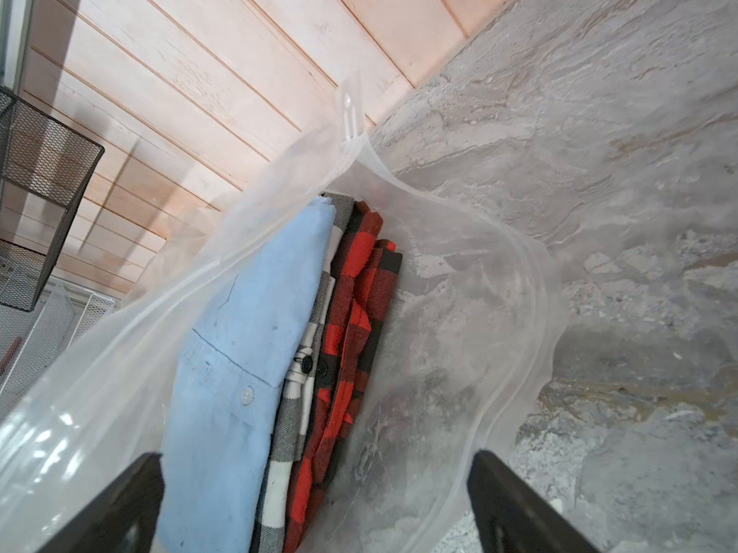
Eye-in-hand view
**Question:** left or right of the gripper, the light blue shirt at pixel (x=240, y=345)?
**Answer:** left

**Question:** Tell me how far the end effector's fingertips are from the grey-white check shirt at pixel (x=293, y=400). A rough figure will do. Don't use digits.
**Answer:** fifteen centimetres

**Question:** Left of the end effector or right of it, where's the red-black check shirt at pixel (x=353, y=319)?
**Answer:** right

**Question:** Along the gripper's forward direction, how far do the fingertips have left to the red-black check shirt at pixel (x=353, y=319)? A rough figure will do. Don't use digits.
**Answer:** sixteen centimetres

